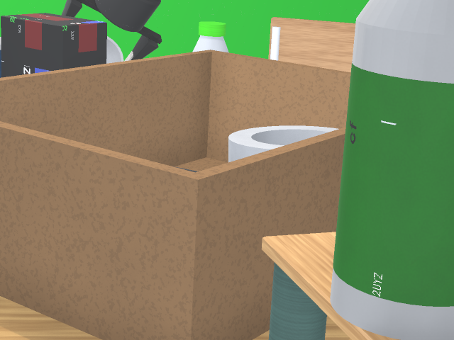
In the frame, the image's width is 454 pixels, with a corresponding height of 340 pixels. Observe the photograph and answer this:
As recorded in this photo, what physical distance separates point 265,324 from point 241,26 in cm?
405.3

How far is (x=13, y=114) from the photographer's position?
753 millimetres

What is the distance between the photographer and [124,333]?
54.9cm

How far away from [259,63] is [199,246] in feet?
1.474

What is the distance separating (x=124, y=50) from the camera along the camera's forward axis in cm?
423.9

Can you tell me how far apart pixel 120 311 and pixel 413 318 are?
0.824ft

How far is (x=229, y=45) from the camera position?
454.1 centimetres

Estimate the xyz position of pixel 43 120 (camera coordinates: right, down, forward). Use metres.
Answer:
(-0.160, -0.044, 0.783)

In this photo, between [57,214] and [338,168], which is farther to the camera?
[338,168]

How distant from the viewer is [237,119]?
95.4cm

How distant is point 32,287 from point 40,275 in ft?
0.043

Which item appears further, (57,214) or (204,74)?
(204,74)

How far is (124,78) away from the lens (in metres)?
0.855

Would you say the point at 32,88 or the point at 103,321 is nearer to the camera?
the point at 103,321

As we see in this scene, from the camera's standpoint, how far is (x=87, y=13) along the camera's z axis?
4.093 metres

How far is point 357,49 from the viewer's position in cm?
33.6

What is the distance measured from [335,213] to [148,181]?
0.561ft

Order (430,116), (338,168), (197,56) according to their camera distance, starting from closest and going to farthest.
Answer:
(430,116)
(338,168)
(197,56)

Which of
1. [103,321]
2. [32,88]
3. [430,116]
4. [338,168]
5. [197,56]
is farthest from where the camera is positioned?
[197,56]

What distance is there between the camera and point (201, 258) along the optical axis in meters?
0.508

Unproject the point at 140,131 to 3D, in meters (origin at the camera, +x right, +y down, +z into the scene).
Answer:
(-0.086, -0.038, 0.891)

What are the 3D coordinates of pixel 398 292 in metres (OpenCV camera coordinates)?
(0.064, 0.046, 0.336)

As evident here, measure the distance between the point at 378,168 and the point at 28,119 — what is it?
0.494 meters
